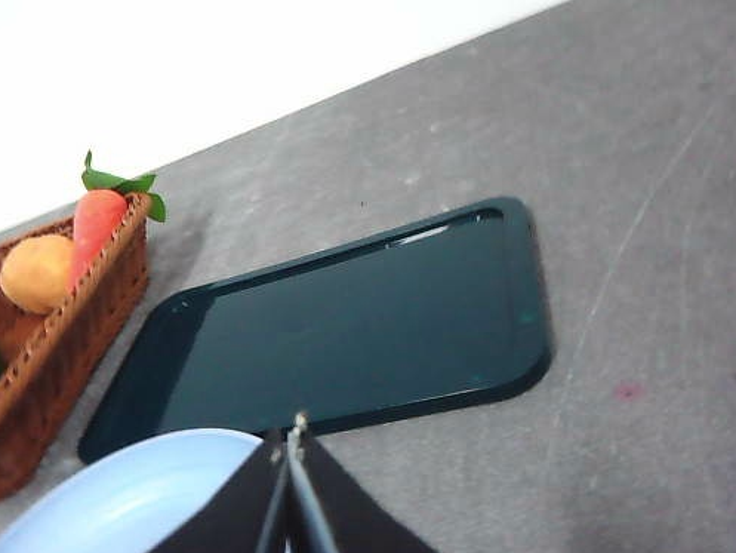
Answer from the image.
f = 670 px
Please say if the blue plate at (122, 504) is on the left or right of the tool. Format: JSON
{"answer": "left"}
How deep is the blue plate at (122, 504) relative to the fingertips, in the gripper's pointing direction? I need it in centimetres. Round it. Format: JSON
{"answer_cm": 17}
